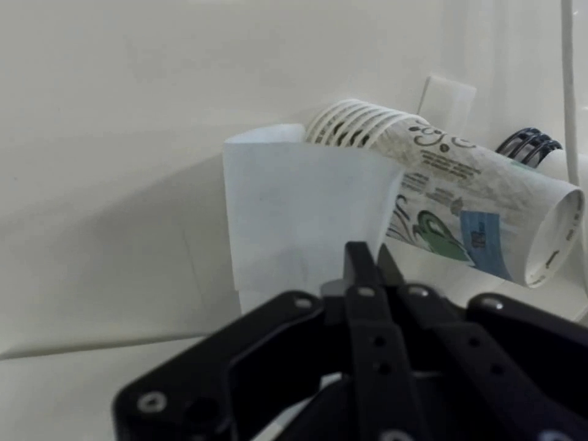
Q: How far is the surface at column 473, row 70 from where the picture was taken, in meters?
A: About 0.433 meters.
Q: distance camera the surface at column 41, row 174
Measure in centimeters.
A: The surface at column 41, row 174 sits about 23.2 centimeters away.
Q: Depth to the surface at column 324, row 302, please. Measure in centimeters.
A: 13.0 centimeters from the camera.
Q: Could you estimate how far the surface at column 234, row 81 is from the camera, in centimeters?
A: It's about 28.1 centimeters away.
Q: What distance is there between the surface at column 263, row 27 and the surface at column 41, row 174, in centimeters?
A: About 15.6 centimeters.
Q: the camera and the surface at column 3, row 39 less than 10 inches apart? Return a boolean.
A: True
